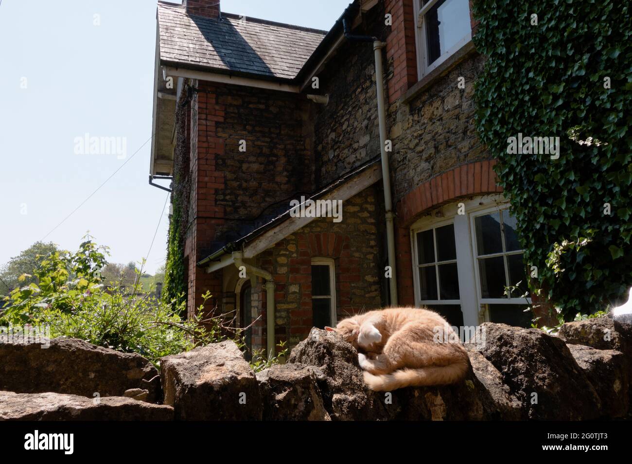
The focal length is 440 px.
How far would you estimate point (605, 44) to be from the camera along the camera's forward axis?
10.8ft

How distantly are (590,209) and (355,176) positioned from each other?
3.13 metres

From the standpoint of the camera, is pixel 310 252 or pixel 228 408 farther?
pixel 310 252

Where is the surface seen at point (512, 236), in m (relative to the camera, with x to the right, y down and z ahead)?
(2.01, 0.05, 4.47)

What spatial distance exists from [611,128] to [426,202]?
90.4 inches

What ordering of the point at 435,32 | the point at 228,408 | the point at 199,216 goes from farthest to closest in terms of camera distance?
1. the point at 199,216
2. the point at 435,32
3. the point at 228,408

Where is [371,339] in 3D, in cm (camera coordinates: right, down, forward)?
(26, 51, 207)

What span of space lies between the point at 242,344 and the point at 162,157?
13.2m

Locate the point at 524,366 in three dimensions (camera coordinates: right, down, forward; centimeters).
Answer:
(96, 62, 201)

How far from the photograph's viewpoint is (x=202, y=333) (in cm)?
316

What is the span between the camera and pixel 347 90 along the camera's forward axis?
295 inches

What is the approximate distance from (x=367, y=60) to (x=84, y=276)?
502cm

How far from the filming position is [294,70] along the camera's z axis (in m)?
9.14

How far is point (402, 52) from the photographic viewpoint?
233 inches

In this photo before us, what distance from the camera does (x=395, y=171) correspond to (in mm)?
6078

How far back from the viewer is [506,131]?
414 cm

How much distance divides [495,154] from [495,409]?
9.93ft

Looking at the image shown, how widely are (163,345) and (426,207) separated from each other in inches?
141

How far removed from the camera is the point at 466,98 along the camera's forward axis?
4828 millimetres

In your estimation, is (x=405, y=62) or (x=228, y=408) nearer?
(x=228, y=408)

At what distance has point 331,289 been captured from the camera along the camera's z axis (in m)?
6.25

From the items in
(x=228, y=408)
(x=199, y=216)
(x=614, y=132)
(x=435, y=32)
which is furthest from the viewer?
(x=199, y=216)

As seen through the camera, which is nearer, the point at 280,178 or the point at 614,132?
the point at 614,132
